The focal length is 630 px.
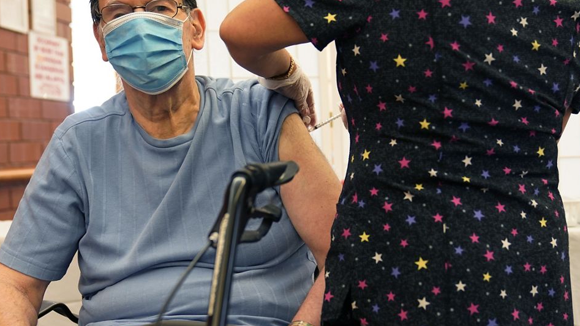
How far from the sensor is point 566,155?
2.35 m

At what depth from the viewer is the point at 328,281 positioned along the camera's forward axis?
3.22ft

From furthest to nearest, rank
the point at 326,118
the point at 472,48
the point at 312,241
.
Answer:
the point at 326,118
the point at 312,241
the point at 472,48

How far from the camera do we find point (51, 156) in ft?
4.57

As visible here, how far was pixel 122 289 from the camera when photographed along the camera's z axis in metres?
1.31

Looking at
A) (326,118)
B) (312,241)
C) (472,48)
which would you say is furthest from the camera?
(326,118)

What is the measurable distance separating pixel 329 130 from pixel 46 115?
200cm

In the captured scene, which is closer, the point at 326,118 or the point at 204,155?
the point at 204,155

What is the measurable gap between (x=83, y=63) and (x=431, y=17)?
5.83 meters

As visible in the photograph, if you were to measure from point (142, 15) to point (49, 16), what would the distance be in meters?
2.61

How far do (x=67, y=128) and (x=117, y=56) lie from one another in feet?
0.73

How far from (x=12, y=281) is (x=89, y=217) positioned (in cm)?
20

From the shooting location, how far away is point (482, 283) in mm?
869

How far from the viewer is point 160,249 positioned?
131 cm

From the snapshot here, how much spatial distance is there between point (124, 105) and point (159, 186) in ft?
0.76

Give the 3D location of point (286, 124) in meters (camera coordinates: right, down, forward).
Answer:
(-0.01, -0.08, 1.36)

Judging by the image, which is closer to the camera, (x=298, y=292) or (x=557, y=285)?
(x=557, y=285)

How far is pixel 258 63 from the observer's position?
1.10 meters

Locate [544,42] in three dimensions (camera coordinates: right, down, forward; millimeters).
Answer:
(362, -171, 880)

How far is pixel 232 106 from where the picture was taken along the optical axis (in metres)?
1.41

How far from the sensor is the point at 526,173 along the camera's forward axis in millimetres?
903

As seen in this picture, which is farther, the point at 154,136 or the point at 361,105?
the point at 154,136

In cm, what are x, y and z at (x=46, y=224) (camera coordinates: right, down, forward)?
(-52, 13, 137)
